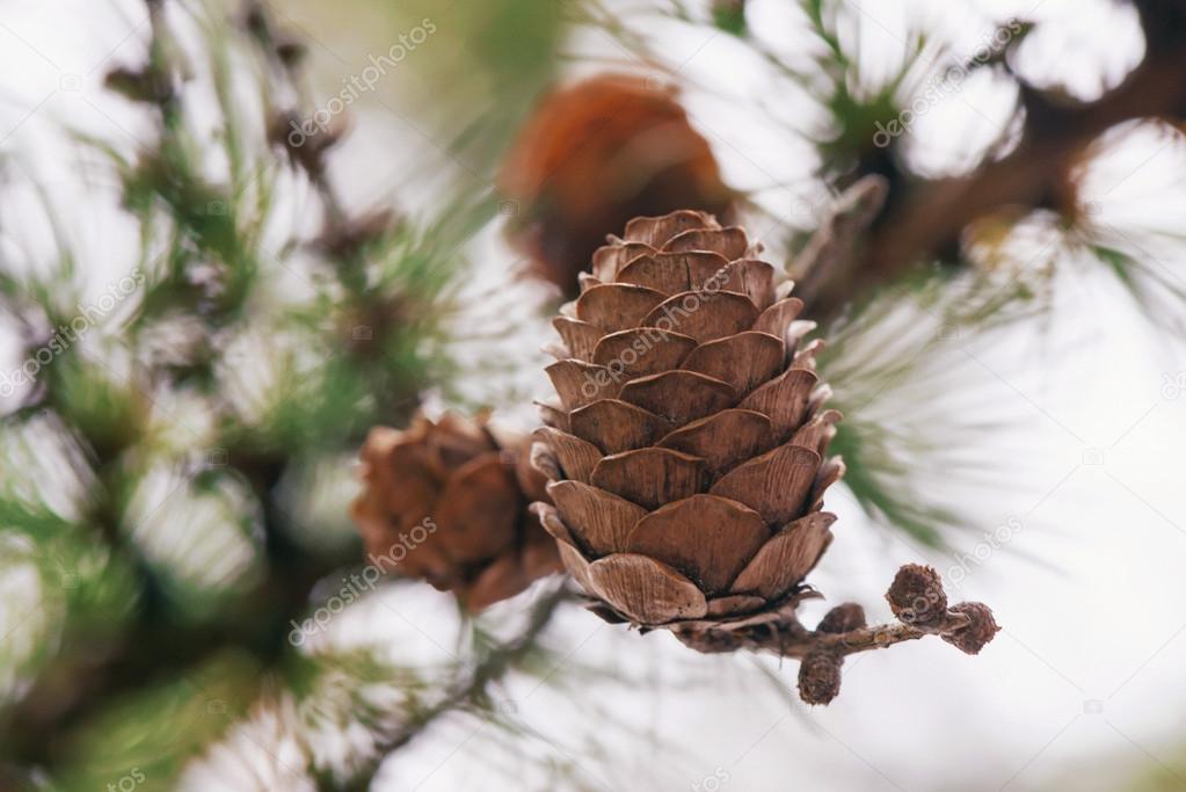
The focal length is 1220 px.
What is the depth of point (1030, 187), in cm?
12.3
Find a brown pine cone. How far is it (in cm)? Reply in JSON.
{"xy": [685, 431], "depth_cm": 9.0}
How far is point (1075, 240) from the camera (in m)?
0.133
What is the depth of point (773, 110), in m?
0.134
